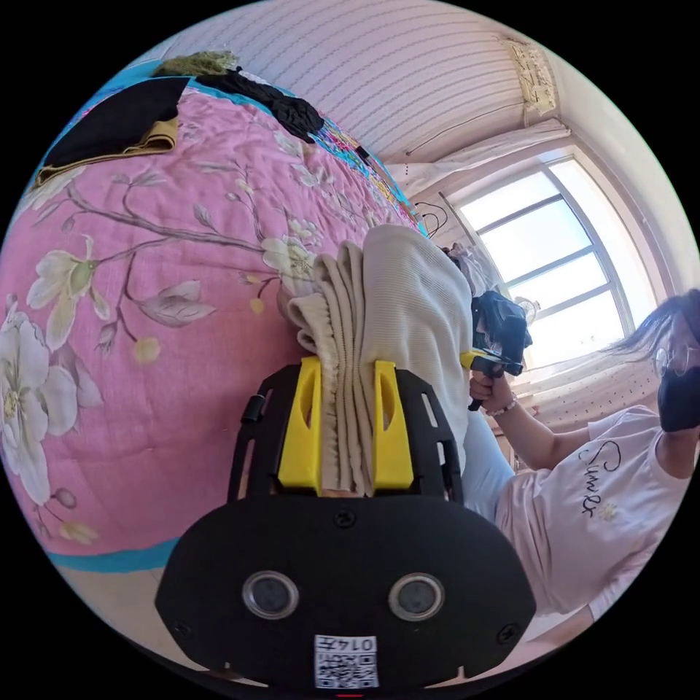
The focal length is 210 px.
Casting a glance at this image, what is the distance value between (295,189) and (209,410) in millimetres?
360

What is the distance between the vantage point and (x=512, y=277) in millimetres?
1542

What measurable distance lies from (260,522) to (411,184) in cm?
246.9

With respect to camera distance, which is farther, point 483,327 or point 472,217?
point 472,217

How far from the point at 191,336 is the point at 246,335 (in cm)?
4.5

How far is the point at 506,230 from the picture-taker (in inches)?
58.15

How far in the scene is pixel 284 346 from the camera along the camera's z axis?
0.594ft

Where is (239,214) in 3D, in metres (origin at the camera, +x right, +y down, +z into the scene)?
(-0.121, -0.152, 0.168)

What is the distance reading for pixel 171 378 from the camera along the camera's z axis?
10.2 centimetres

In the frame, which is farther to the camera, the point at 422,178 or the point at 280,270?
the point at 422,178

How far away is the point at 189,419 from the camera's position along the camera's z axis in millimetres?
105

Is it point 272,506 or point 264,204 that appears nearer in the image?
point 272,506

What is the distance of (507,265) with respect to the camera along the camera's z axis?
155.4 cm

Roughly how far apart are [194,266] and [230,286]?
37 mm

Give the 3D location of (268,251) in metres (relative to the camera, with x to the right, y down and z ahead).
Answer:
(-0.089, -0.111, 0.191)

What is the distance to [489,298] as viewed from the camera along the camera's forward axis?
834 millimetres

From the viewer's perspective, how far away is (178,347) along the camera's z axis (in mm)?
110

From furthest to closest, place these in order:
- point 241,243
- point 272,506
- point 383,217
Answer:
point 383,217
point 241,243
point 272,506

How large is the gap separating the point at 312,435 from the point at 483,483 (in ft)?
1.751

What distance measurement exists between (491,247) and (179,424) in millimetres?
2444

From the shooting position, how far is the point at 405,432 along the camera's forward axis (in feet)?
0.250

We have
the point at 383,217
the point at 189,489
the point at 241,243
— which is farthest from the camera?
the point at 383,217

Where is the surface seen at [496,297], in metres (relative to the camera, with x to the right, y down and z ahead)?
(0.692, -0.283, 0.825)
